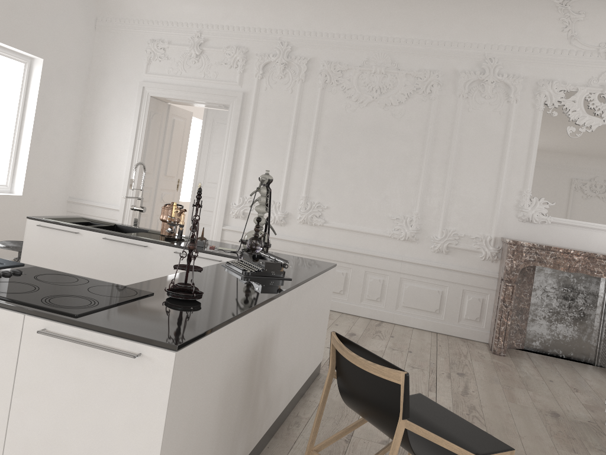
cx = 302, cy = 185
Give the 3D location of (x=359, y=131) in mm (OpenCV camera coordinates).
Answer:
(707, -673, 6549)

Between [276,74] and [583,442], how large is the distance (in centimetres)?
511

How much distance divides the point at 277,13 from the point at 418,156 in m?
2.60

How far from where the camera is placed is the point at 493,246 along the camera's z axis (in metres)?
6.06

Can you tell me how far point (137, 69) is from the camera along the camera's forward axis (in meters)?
7.39

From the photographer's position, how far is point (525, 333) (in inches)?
238

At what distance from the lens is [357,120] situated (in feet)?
21.5

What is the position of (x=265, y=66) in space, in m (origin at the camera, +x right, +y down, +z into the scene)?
(-0.50, -1.58, 6.91)

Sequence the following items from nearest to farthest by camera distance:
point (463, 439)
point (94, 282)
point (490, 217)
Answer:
point (94, 282), point (463, 439), point (490, 217)

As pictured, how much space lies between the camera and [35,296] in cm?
193

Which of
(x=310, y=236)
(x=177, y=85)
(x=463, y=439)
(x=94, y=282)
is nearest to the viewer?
(x=94, y=282)

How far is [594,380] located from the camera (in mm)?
5189

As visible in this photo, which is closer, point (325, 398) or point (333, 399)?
point (325, 398)

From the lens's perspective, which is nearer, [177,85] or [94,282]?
[94,282]

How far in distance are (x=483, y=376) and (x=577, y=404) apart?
77 centimetres

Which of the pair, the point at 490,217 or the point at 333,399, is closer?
the point at 333,399

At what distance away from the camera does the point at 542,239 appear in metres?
5.96

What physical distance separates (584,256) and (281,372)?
3925 millimetres

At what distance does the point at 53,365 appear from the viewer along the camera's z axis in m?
1.75

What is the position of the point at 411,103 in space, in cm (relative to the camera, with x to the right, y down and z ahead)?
(133, -101, 640)

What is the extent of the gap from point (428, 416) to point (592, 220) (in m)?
4.20

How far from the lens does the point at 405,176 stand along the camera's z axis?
6381 millimetres

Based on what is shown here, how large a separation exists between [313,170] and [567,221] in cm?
301
